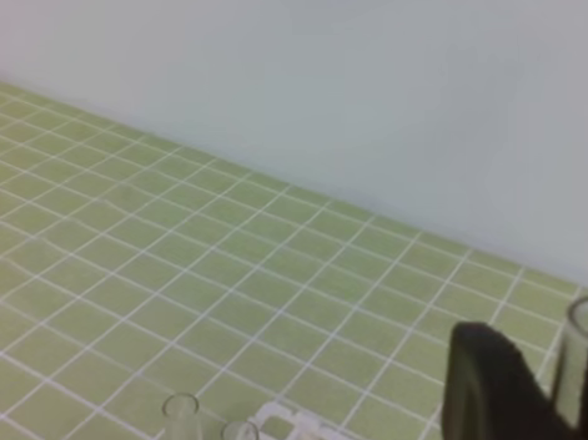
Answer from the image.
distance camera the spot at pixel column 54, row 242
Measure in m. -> 0.659 meters
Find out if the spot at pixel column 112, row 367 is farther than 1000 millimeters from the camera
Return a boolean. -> False
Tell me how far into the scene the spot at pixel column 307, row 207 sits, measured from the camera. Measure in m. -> 0.735 meters
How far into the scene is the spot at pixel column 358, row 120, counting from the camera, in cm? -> 70.5 centimeters
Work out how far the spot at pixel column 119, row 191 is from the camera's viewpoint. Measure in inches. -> 29.1 inches
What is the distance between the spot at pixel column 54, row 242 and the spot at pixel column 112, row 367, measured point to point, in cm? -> 17.0 centimeters
